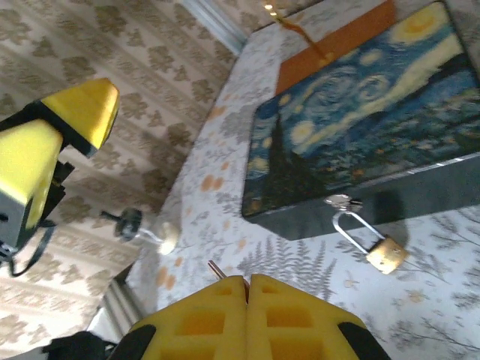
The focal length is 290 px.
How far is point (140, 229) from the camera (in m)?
0.535
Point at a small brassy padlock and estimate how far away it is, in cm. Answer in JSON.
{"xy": [385, 255], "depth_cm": 26.9}
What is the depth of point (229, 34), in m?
0.829
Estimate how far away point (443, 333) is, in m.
0.230
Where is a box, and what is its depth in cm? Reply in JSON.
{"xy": [379, 129], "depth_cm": 25.5}
